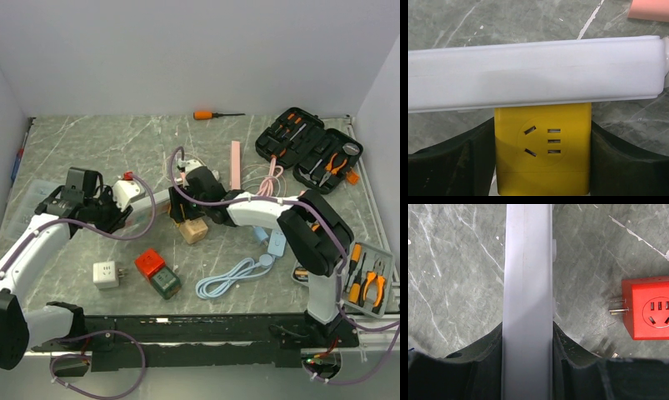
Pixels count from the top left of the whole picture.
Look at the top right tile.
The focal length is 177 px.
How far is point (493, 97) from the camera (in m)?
0.088
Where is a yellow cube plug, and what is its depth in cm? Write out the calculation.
Position in the image: (543, 155)
Opposite edges: (495, 150), (589, 149)
Span in pixels = √((589 - 495)² + (150 - 149)²) = 94 px
Physical span ≈ 5.6 cm
Distance = focal length × physical span / span in pixels = 177 × 5.6 / 94 = 10.5 cm
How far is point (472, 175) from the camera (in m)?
0.090
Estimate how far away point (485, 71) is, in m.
0.087
